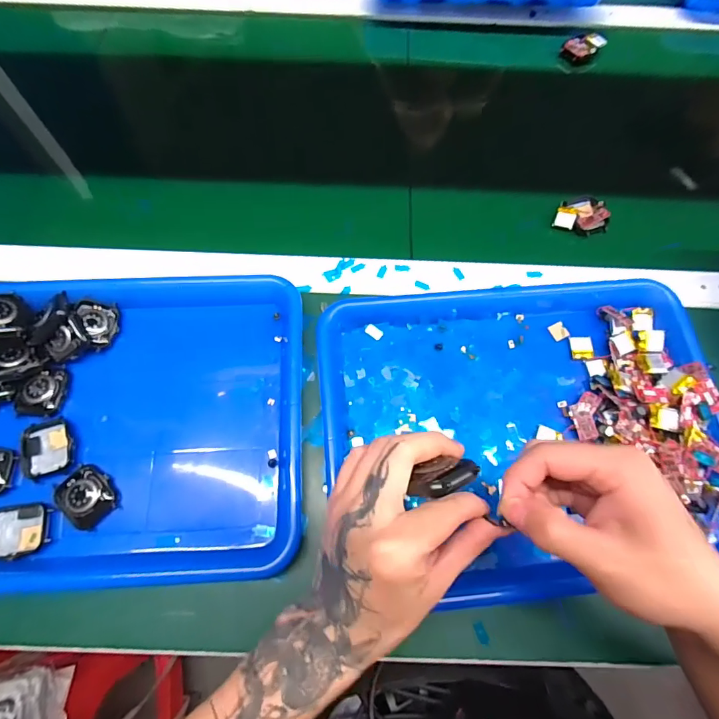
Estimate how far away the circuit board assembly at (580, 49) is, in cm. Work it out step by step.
Edges: (559, 52), (607, 42)
Actual size ≈ 6.3 cm
Size in the image = √((607 − 559)² + (52 − 42)²) = 49 px
Focal length ≈ 420 px
Distance from the camera = focal length × actual size ÷ size in the image = 420 × 6.3 ÷ 49 = 54.0 cm
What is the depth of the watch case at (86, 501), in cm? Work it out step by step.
Edges: (65, 518), (110, 477)
Actual size ≈ 4.8 cm
Size in the image = √((110 − 65)² + (518 − 477)²) = 61 px
Distance from the camera = focal length × actual size ÷ size in the image = 420 × 4.8 ÷ 61 = 33.0 cm
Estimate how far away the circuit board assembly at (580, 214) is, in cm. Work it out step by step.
Edges: (553, 217), (611, 217)
Actual size ≈ 6.1 cm
Size in the image = 611 − 553 = 58 px
Distance from the camera = focal length × actual size ÷ size in the image = 420 × 6.1 ÷ 58 = 44.2 cm
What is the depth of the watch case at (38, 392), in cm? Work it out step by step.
Edges: (15, 392), (68, 392)
Actual size ≈ 4.5 cm
Size in the image = 68 − 15 = 53 px
Distance from the camera = focal length × actual size ÷ size in the image = 420 × 4.5 ÷ 53 = 35.7 cm
